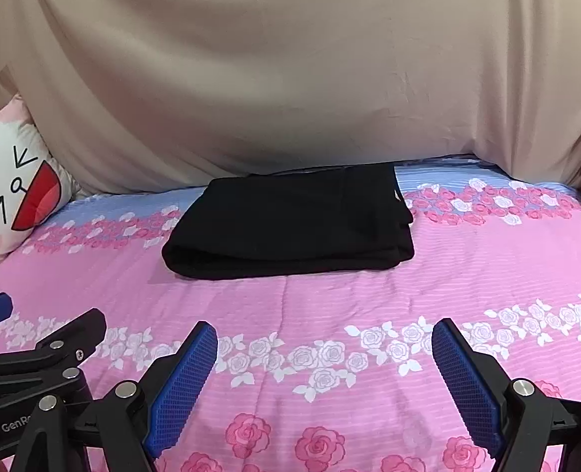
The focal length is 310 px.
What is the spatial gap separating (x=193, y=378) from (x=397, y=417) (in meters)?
0.177

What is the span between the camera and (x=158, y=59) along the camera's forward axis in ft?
1.317

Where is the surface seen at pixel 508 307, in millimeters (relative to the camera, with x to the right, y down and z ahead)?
(227, 76, 262)

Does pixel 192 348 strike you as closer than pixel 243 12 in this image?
Yes

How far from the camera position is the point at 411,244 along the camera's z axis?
1.157 ft

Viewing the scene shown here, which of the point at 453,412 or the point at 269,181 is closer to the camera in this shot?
the point at 453,412

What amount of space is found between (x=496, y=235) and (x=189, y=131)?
52.0 centimetres

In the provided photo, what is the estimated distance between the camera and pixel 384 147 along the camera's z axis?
19.87 inches

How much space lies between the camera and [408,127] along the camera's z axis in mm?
464

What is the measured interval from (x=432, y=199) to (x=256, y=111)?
0.315m

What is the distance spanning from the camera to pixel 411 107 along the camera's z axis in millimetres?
436

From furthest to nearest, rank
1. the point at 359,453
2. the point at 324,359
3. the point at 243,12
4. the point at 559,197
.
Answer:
1. the point at 559,197
2. the point at 243,12
3. the point at 324,359
4. the point at 359,453

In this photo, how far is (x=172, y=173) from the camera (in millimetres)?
604

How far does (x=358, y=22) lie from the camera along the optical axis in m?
0.352

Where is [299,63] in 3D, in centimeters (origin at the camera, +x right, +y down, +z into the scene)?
(0.8, -24.9, 40.1)

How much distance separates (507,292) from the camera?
0.280 m

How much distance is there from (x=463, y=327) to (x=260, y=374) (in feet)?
0.641

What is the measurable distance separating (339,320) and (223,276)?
15.2 centimetres

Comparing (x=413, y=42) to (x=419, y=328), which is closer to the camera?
(x=419, y=328)

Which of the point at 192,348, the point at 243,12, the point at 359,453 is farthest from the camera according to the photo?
the point at 243,12

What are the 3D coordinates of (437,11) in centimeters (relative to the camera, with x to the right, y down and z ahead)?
(20.1, -33.1, 32.7)

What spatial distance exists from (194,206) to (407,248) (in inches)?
11.69

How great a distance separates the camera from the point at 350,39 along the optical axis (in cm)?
37.1
